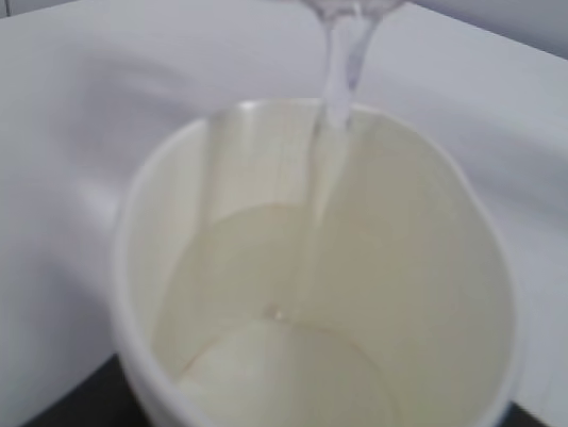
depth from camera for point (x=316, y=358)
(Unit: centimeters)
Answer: Approx. 18.1 centimetres
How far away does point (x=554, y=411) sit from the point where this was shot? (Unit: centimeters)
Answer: Approx. 20.6 centimetres
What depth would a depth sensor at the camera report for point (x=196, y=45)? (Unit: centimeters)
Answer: Approx. 41.1 centimetres
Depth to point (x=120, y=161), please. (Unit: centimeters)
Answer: Approx. 27.4 centimetres
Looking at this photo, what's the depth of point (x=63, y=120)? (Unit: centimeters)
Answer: Approx. 29.3 centimetres
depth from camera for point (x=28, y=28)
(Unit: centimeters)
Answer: Approx. 37.3 centimetres
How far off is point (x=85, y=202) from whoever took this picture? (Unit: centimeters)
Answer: Approx. 24.4 centimetres
